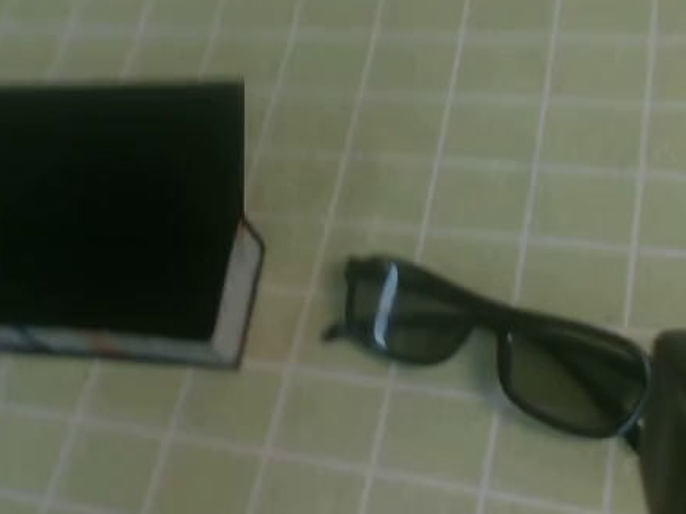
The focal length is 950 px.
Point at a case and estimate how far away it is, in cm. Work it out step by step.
Pixel: (81, 219)
Edges: (73, 355), (93, 85)
Apparent size = √((93 − 73)² + (355 − 85)²) = 271 px
True size ≈ 13.1 cm
Distance = focal length × true size / apparent size = 950 × 13.1 / 271 = 45.9 cm
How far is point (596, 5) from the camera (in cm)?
51.5
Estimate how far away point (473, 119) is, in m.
0.50
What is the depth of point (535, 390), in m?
0.41
